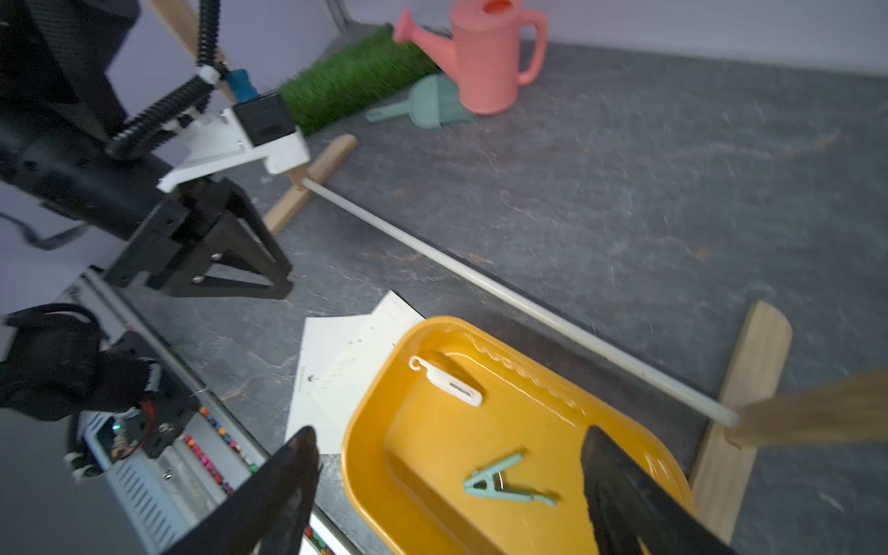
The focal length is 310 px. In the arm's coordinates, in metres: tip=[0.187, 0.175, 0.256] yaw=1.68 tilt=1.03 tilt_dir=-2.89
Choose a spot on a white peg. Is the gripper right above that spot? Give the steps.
White peg: pixel (447, 382)
Where the gripper would land: (503, 466)
Error right in the picture ≈ -0.048 m
Error up in the picture ≈ 0.066 m
Picture right, in the arm's axes = (cos(yaw), sin(yaw)) = (cos(1.68), sin(1.68)) = (-0.109, 0.994)
Picture up, in the arm's axes = (-sin(yaw), cos(yaw)) = (-0.994, -0.109)
Move = error right × picture right + error up × picture up = -0.048 × (-0.109, 0.994) + 0.066 × (-0.994, -0.109) = (-0.060, -0.055) m
New position = tip + move = (0.187, 0.175) + (-0.060, -0.055) = (0.127, 0.120) m
Length of the move = √((-0.060)² + (-0.055)²) = 0.081 m
Lined up (within 0.02 m)? 0.081 ≥ 0.02, so no
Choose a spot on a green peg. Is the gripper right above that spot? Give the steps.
Green peg: pixel (489, 490)
Where the gripper would land: (503, 466)
Error right in the picture ≈ -0.014 m
Error up in the picture ≈ -0.017 m
Picture right, in the arm's axes = (cos(yaw), sin(yaw)) = (cos(1.68), sin(1.68)) = (-0.109, 0.994)
Picture up, in the arm's axes = (-sin(yaw), cos(yaw)) = (-0.994, -0.109)
Move = error right × picture right + error up × picture up = -0.014 × (-0.109, 0.994) + (-0.017) × (-0.994, -0.109) = (0.018, -0.012) m
New position = tip + move = (0.187, 0.175) + (0.018, -0.012) = (0.205, 0.163) m
Length of the move = √(0.018² + (-0.012)²) = 0.022 m
Lined up (within 0.02 m)? 0.022 ≥ 0.02, so no
